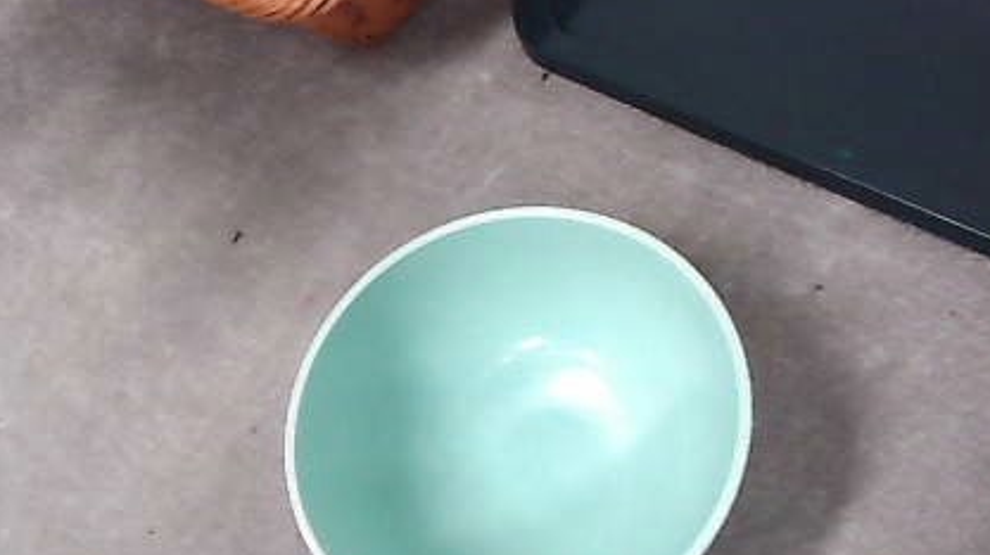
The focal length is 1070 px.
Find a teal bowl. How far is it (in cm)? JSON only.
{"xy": [518, 423], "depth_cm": 32.7}
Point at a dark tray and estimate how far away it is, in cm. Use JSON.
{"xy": [872, 29], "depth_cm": 32.1}
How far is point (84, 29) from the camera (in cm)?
46.3
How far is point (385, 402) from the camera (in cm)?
32.2
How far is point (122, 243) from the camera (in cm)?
41.6
